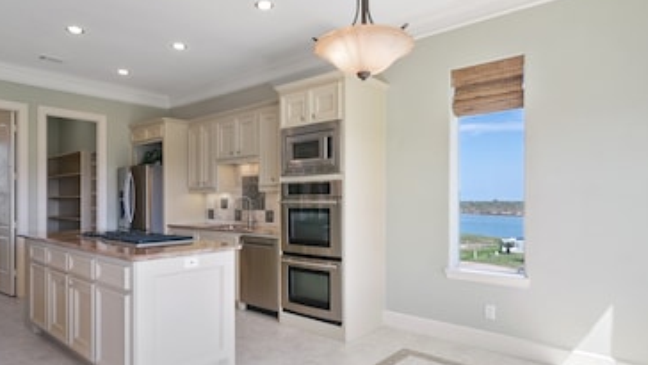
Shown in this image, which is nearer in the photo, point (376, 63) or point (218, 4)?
point (376, 63)

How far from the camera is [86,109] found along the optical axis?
5.65 meters

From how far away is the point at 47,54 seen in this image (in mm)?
4560

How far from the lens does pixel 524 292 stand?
325cm

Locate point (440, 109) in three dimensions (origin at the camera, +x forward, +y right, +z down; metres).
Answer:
(3.75, 0.97, -0.60)

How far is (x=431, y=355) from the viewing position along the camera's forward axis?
10.7ft

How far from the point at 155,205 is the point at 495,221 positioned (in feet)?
13.5

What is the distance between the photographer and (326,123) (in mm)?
3809

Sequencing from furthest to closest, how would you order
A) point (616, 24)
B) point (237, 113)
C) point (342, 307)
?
point (237, 113) > point (342, 307) > point (616, 24)

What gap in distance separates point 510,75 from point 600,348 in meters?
2.05

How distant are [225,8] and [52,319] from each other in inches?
112

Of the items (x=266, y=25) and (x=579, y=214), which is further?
(x=266, y=25)

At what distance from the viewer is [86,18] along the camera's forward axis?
372cm

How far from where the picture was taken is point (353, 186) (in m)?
3.74

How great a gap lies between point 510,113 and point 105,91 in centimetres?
503

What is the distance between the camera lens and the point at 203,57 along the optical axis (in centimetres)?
477

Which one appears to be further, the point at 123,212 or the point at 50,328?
the point at 123,212

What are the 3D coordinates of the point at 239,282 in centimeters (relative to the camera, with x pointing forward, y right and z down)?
(461, -95, 111)

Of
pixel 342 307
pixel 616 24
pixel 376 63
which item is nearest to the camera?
pixel 376 63

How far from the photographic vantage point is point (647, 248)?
2790mm

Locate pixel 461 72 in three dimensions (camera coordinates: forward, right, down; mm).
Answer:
(3660, 1116, -889)

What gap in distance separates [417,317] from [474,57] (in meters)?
2.25

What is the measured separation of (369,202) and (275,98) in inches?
73.9
